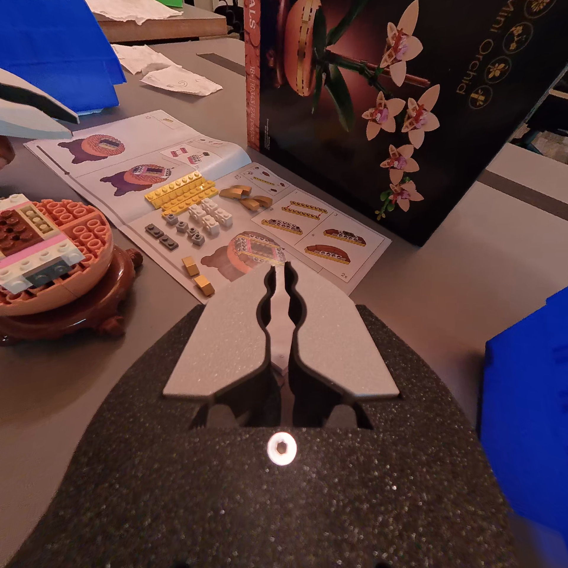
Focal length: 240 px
<question>Which is farther away in this picture, the spot at column 167, row 278 or the spot at column 546, row 355?</question>
<answer>The spot at column 167, row 278</answer>
<question>Could you figure out which of the torn paper bag at column 181, row 81 and the blue bin at column 528, row 414 is farther away?</question>
<answer>The torn paper bag</answer>
<question>What's the camera's distance to the round build at column 58, row 252?</question>
<answer>11.9 cm</answer>
<question>Estimate the true distance between the spot at column 190, row 216 and the spot at column 7, row 30.</question>
<answer>27.1 cm</answer>
<question>distance from camera to the spot at column 334, row 404?</question>
<answer>6.6 cm</answer>
<question>Give the depth of the spot at column 7, row 30 relative to the camera.</question>
<answer>24.3 cm</answer>
<question>Quick sanity check: the spot at column 288, row 101 more than 50 cm out from the camera? (Y/N)</question>
<answer>N</answer>
